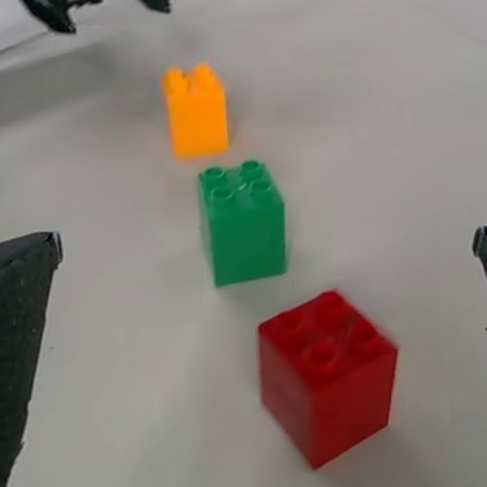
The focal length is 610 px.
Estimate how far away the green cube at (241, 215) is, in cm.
25.1
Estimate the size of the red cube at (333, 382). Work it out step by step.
True size ~ 4.6 cm
Endpoints: (290, 311), (367, 436)
Size in pixels = sqrt((367 - 290)**2 + (436 - 311)**2) = 147 px
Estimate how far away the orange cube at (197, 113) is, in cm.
33.7
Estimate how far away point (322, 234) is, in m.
0.277
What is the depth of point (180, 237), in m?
0.283
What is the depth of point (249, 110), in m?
0.385
